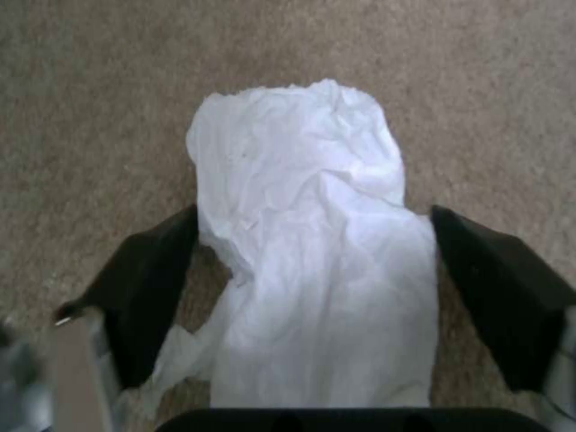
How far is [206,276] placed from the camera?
0.125 metres

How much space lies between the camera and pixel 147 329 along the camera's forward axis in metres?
0.086

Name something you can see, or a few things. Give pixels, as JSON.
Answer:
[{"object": "crumpled white tissue", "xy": [312, 240]}]

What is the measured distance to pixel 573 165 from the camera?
128 millimetres
